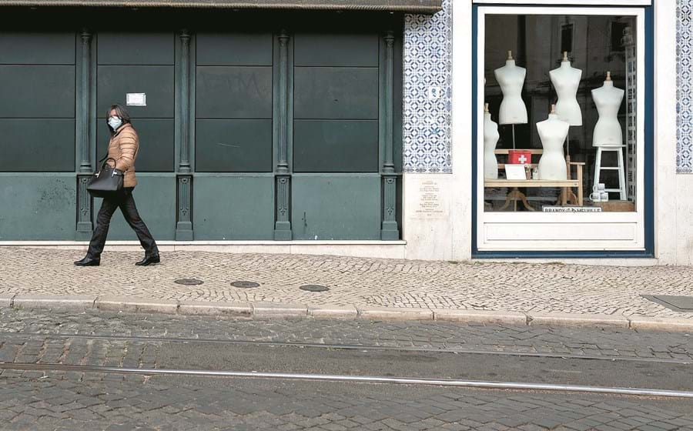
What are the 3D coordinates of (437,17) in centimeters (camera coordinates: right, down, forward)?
(132, -286, 1200)

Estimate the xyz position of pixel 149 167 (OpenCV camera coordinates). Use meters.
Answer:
(-2.82, -0.69, 11.91)

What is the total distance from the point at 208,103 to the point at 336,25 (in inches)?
85.2

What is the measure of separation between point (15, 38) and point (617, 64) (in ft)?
29.1

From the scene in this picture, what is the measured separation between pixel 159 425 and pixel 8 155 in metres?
8.36

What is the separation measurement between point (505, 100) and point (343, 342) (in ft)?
21.9

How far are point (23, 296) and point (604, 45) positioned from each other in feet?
29.7

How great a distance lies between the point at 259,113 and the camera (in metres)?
12.0

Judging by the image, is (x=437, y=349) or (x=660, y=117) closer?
(x=437, y=349)

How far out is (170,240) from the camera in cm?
1192

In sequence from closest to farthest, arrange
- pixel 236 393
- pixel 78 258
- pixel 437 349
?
1. pixel 236 393
2. pixel 437 349
3. pixel 78 258

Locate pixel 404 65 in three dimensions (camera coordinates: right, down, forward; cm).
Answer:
(84, -218, 1202)

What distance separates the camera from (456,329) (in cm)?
773

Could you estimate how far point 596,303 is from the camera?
8.91 meters

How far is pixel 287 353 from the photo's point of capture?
653cm

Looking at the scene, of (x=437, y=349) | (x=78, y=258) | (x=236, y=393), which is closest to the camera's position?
(x=236, y=393)

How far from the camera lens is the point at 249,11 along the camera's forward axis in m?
11.7

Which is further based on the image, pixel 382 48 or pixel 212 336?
pixel 382 48

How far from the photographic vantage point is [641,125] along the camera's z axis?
40.8 feet

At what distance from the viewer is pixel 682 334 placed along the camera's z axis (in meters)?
7.90

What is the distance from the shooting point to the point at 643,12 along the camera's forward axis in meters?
12.3

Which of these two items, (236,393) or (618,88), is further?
(618,88)

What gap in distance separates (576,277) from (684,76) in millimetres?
3714
